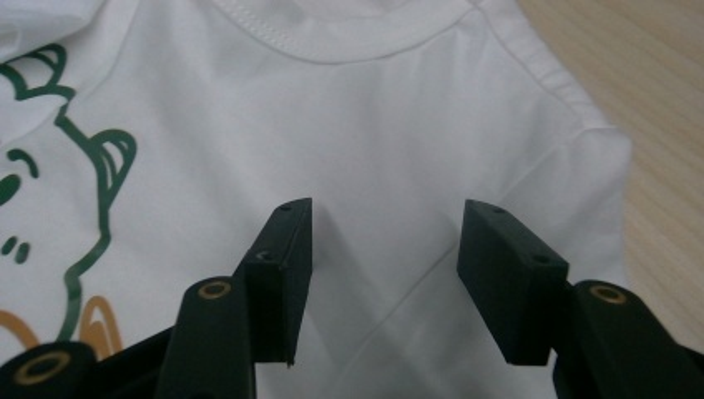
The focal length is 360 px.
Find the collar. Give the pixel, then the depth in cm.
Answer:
(339, 37), 13.1 cm

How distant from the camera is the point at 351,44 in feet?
0.426

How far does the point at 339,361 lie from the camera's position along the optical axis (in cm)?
10.2

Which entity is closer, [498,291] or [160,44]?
[498,291]

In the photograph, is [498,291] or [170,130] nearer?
[498,291]

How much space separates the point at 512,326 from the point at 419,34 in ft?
0.346

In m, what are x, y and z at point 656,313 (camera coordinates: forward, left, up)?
(0.107, -0.091, -0.034)

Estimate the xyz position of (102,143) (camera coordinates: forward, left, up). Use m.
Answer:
(0.119, 0.083, 0.018)

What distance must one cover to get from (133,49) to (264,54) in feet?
0.154

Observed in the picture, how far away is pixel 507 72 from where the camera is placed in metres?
0.128

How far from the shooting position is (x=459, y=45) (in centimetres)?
13.0

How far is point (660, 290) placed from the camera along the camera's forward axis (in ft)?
0.356

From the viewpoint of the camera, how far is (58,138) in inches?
4.69

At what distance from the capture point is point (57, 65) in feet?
0.414

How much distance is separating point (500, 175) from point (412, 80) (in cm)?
4.4

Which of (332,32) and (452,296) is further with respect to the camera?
(332,32)

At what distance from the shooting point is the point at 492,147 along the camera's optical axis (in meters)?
0.120

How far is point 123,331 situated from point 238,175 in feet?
0.183
